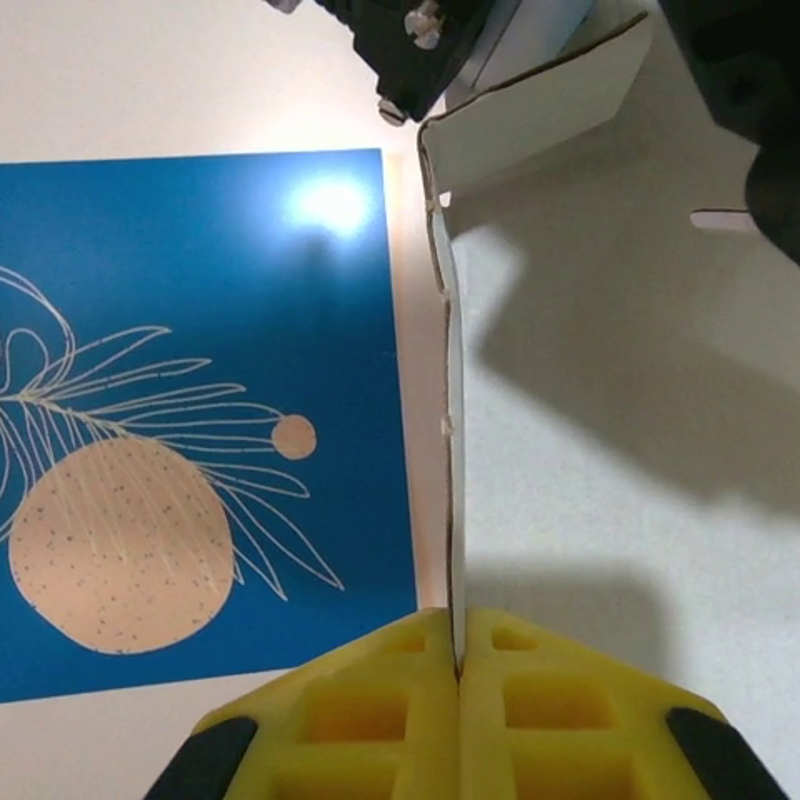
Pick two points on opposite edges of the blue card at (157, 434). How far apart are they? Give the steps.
Actual size ≈ 41.5 cm
Edge pixels: (147, 160), (167, 680)
Apparent size = √((167 − 147)² + (680 − 160)²) = 520 px
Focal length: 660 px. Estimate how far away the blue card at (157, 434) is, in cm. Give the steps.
Distance = focal length × actual size ÷ apparent size = 660 × 41.5 ÷ 520 = 52.7 cm
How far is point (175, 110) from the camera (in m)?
0.512
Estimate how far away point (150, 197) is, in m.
0.513
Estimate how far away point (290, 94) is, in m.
0.521
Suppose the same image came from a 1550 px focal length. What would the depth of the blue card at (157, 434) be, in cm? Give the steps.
Distance = focal length × actual size ÷ apparent size = 1550 × 41.5 ÷ 520 = 123.7 cm
